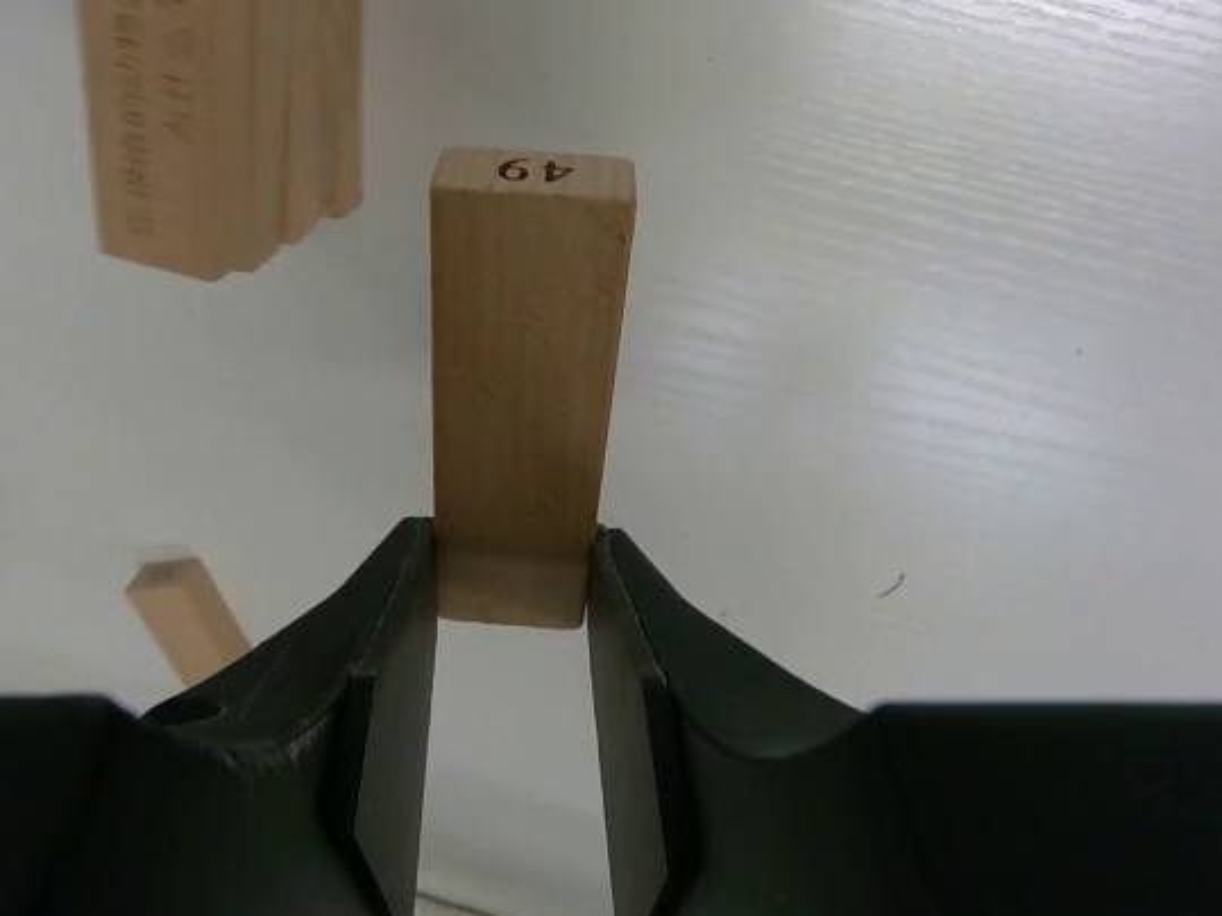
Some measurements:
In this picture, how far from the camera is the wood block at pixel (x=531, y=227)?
10.8 cm
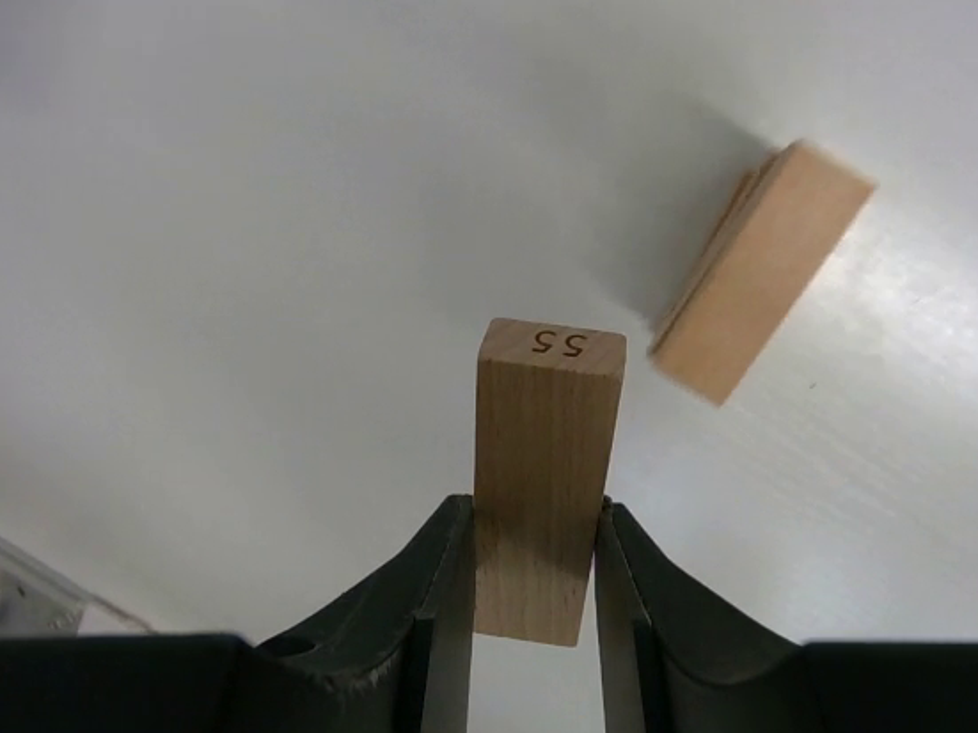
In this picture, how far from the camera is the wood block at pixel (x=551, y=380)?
11.6 cm
